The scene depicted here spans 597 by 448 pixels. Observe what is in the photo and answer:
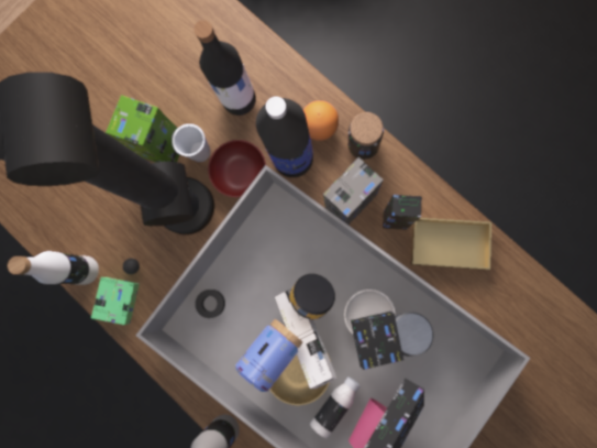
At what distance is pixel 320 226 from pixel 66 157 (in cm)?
60.6

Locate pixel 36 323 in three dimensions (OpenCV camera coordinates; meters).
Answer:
(-0.928, 0.352, 1.820)

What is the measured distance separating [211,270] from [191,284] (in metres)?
0.055

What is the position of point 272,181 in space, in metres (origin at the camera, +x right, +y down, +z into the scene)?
(-0.055, -0.090, 1.062)

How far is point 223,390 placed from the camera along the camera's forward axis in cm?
97.4

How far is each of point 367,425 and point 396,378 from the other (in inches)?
4.76

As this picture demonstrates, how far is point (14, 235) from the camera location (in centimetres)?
111.5

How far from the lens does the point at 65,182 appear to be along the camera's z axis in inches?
23.70

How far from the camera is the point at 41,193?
1123 mm

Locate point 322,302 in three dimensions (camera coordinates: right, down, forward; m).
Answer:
(0.046, 0.150, 0.961)

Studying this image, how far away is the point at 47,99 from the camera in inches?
21.25

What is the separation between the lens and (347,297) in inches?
40.94

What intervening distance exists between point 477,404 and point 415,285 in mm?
254

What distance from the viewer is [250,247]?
3.508 feet

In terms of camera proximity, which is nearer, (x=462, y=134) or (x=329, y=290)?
(x=329, y=290)

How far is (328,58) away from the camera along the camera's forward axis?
1.864 metres

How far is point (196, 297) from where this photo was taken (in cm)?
106.4

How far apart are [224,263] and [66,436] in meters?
1.146

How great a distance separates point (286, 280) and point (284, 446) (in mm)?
319
